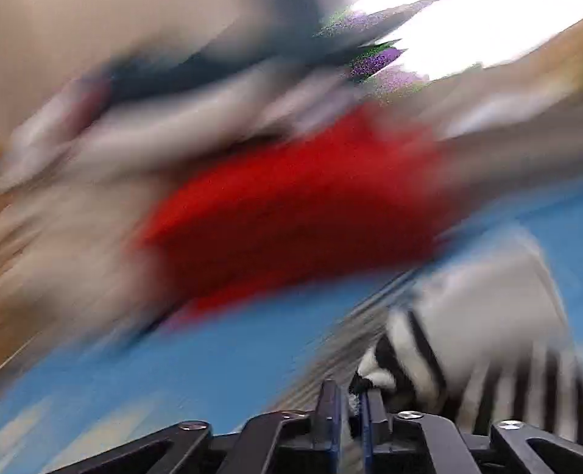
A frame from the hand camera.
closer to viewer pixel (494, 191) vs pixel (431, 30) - Pixel (494, 191).
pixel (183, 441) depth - 80 millimetres.
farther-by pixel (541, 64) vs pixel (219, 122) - 231 millimetres.
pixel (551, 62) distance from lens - 1043 millimetres.
